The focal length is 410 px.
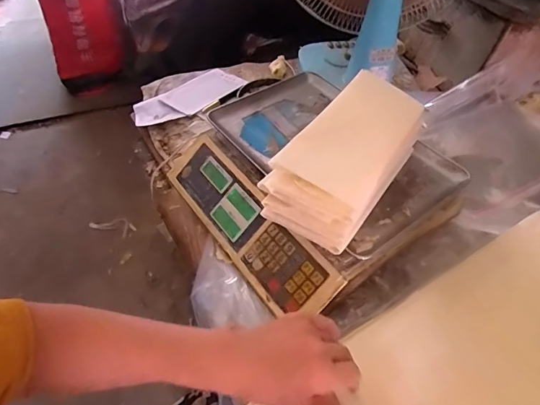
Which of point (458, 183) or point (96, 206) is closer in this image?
point (458, 183)

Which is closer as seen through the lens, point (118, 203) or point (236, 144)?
point (236, 144)

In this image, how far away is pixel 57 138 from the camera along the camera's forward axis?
1451mm

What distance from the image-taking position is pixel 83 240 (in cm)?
115.6

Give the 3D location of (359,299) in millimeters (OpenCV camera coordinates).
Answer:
(119, 129, 562)

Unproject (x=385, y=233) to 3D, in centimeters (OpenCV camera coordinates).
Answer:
(14.1, 3.8, 51.6)

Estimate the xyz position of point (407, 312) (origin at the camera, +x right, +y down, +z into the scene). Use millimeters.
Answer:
(159, 127, 492)

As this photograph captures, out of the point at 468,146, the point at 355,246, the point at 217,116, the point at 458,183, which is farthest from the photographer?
the point at 468,146

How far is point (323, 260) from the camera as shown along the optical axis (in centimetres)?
51.5

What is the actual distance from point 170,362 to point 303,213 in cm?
21.6

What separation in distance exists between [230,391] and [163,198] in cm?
42.3

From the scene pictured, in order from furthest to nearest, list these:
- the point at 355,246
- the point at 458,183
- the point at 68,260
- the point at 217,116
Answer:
1. the point at 68,260
2. the point at 217,116
3. the point at 458,183
4. the point at 355,246

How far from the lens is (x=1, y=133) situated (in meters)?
1.440

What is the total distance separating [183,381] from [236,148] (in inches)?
13.81

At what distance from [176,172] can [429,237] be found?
40.2 centimetres

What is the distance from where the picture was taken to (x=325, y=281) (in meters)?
0.508

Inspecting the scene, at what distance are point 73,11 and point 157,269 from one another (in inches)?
38.77

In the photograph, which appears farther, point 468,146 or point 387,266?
point 468,146

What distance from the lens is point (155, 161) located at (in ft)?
2.578

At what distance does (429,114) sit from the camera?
0.802 m

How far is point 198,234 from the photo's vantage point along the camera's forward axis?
63.0 cm

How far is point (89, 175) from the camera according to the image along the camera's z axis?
133.4 centimetres

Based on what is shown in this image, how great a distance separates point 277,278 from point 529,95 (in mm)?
705
